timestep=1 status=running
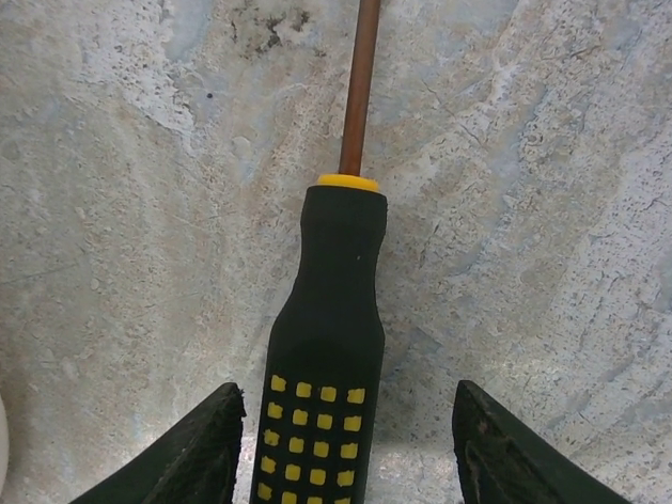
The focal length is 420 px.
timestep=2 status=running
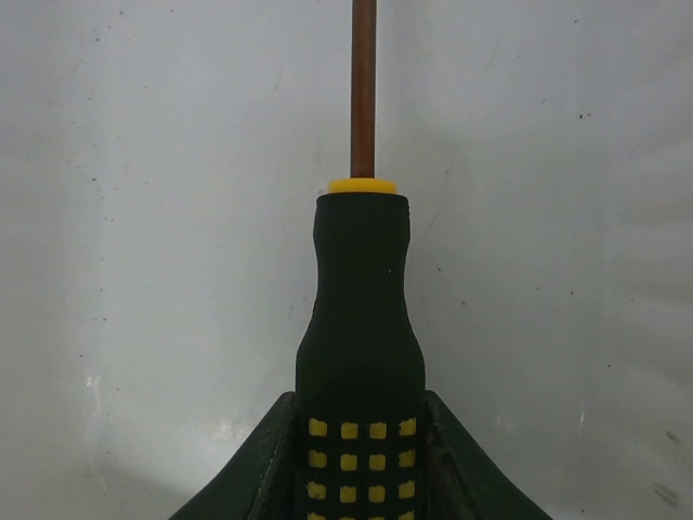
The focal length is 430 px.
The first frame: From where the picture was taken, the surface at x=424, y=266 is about 0.10m away.
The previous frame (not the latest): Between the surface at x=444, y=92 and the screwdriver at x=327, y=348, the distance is 0.07m.
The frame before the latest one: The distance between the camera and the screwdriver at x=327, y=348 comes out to 0.08m.
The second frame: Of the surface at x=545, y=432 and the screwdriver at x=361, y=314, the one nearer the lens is the screwdriver at x=361, y=314.
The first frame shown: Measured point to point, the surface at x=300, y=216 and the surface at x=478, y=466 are 0.06m apart.
